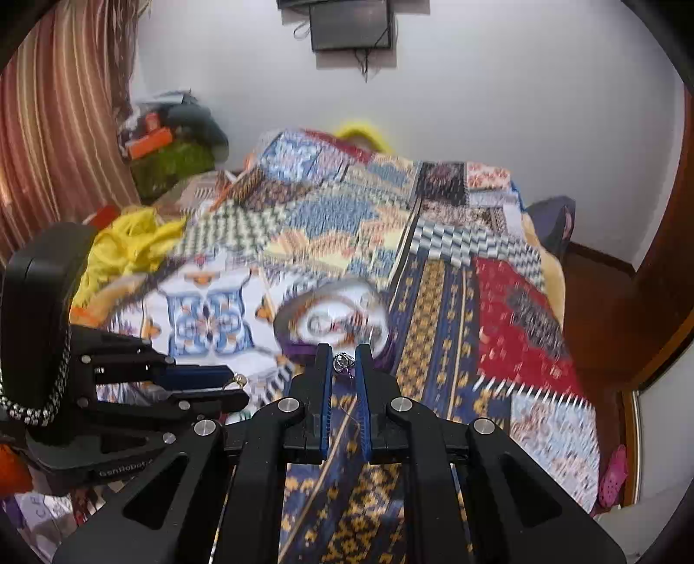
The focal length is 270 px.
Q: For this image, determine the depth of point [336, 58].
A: Around 99.3 centimetres
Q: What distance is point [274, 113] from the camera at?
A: Around 130.0 centimetres
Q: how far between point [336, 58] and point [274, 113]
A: Around 49.7 centimetres
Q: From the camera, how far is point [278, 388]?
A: Around 20.8 centimetres
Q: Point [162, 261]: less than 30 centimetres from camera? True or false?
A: False
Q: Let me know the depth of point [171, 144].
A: Around 120.7 centimetres
